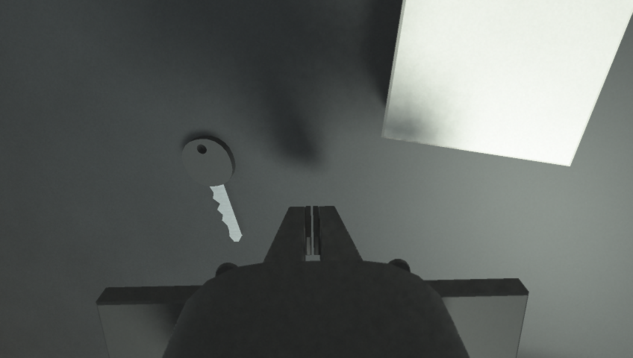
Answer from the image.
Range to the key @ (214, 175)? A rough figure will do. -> 17 cm
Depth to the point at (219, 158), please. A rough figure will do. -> 17 cm
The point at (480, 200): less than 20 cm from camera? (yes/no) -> yes
